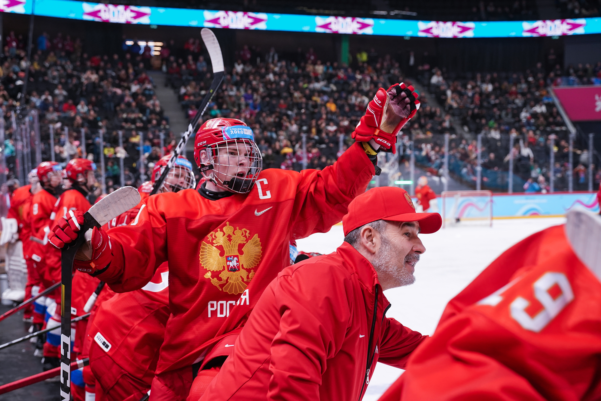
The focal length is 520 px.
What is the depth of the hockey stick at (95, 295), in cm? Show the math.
Endpoints: (103, 281), (85, 312)
True size ≈ 23.4 cm
Size in pixels = sqrt((103 - 85)^2 + (312 - 281)^2) = 36 px
Distance from the camera = focal length * true size / size in pixels = 520 * 23.4 / 36 = 338.0 cm
